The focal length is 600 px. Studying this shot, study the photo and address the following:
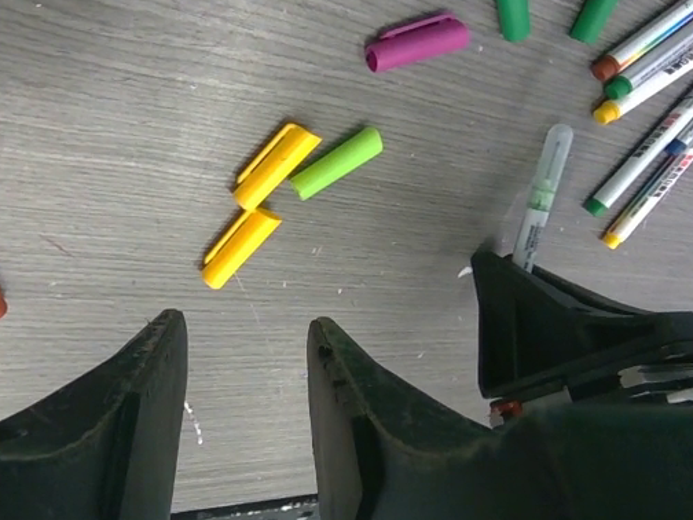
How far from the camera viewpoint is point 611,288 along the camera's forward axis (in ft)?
1.458

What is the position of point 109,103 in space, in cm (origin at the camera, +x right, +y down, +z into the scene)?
(-8.3, -5.5, 19.8)

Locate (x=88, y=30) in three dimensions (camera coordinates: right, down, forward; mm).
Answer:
(-84, -75, 182)

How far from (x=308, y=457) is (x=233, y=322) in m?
0.144

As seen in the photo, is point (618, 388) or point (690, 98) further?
point (690, 98)

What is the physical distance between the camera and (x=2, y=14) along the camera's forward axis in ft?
0.546

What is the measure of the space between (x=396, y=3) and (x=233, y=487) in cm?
29.1

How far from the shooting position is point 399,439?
0.073 metres

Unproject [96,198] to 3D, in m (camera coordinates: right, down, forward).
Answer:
(-0.096, -0.023, 0.216)

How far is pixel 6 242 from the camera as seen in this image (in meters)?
0.207

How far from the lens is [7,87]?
0.178 meters

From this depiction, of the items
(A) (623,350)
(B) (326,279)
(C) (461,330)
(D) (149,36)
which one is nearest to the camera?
(D) (149,36)

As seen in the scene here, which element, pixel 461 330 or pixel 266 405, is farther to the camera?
pixel 461 330

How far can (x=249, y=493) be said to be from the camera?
1.248 ft

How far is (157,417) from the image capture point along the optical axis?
0.098m

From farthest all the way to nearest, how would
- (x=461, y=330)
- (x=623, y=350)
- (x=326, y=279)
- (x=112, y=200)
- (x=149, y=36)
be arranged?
(x=461, y=330) > (x=326, y=279) > (x=623, y=350) > (x=112, y=200) > (x=149, y=36)

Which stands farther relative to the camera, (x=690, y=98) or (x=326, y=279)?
(x=690, y=98)

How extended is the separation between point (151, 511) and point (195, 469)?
26.4 centimetres

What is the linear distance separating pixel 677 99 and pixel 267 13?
0.255 m

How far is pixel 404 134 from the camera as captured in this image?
10.76 inches

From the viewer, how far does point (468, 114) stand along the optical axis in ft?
0.935

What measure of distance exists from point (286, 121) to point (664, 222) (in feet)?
0.984

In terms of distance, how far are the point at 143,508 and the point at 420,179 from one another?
229 millimetres
